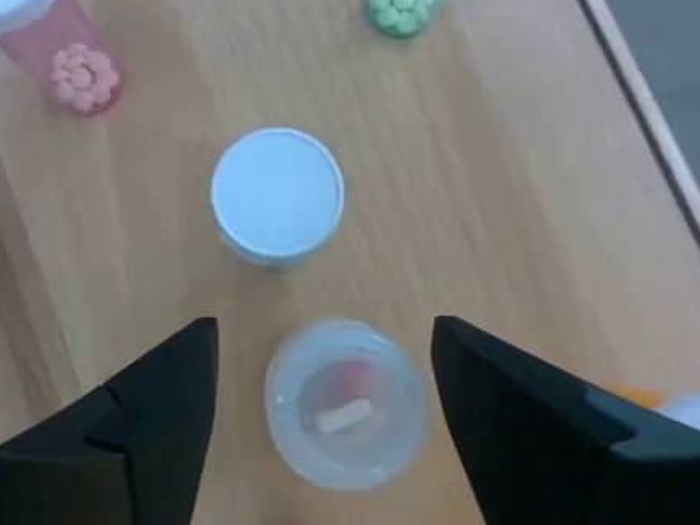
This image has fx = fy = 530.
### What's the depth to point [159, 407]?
6.6 cm.

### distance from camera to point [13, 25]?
10.3 cm.

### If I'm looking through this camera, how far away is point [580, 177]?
17.7 cm.

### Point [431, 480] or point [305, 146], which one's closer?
Point [305, 146].

